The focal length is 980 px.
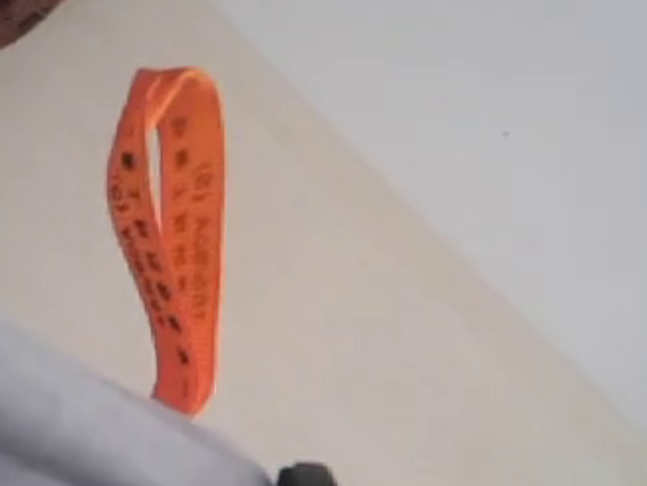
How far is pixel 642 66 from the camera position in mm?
497

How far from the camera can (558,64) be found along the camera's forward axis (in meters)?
0.511

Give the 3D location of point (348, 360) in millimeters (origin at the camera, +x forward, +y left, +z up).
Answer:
(505, -13, -60)

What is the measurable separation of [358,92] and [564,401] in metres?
0.227

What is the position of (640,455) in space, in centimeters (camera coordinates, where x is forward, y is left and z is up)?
(63.4, -19.9, -13.4)

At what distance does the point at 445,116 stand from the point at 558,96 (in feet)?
0.206

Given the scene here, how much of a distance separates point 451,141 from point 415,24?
0.239 ft

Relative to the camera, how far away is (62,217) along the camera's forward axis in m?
0.429

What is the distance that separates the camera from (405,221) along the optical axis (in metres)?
0.591

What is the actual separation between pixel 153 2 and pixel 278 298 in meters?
0.180

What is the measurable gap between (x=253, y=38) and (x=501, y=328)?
0.228 m

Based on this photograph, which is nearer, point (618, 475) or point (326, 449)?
point (326, 449)

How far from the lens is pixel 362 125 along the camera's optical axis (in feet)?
1.900

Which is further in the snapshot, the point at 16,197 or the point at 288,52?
the point at 288,52

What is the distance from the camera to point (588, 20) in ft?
1.611

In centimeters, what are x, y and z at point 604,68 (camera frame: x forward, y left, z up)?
(50.4, -13.9, 8.7)

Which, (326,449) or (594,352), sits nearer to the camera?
(326,449)

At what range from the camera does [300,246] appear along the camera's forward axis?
1.711 feet

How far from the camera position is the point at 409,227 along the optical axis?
590 millimetres

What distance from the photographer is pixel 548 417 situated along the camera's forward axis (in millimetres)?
592

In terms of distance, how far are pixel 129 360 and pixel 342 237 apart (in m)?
0.169
